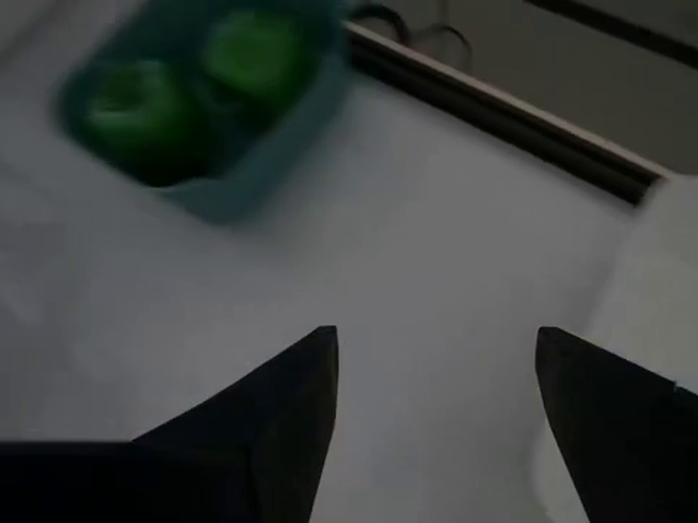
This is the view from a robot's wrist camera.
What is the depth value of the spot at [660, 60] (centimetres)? ~129.3 cm
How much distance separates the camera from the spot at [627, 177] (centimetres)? ~31.7 cm
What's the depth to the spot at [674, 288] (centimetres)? ~27.5 cm
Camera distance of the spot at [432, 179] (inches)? ~14.0 in
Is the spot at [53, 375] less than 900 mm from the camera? yes
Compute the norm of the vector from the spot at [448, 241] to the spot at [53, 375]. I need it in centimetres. ~30.1 cm
